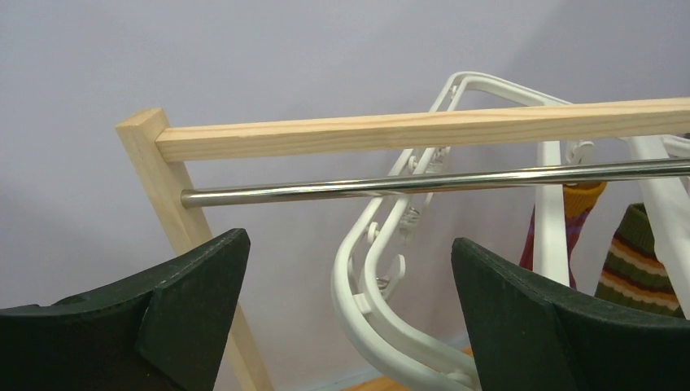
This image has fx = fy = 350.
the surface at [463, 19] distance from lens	400 mm
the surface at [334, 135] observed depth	163 mm
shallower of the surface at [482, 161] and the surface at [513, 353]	The surface at [513, 353]
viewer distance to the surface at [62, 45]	313 mm
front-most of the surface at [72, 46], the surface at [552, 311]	The surface at [552, 311]
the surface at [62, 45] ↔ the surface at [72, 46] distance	8 mm
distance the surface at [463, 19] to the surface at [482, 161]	197 mm
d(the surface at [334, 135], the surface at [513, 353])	112 mm
